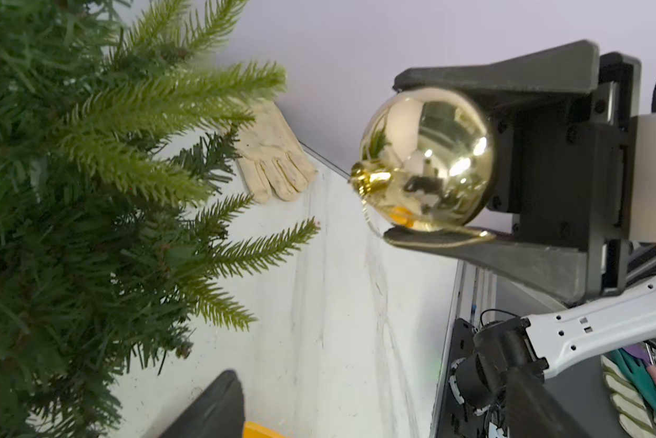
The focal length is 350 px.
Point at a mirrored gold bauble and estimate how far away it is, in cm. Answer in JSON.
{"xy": [421, 175], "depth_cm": 12.7}
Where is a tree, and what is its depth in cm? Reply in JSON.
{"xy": [60, 249], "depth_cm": 19.8}
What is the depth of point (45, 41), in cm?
13.6
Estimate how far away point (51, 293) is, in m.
0.175
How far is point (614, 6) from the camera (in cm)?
50.1
